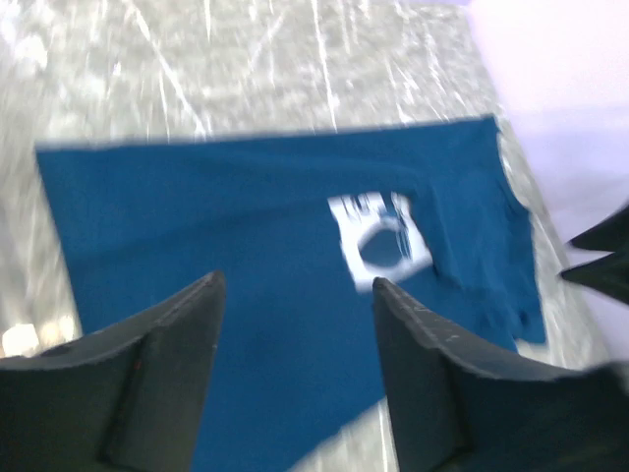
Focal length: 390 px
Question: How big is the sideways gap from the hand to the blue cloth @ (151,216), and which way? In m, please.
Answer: 0.141m left

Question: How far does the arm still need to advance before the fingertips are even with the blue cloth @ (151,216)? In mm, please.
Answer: about 151mm

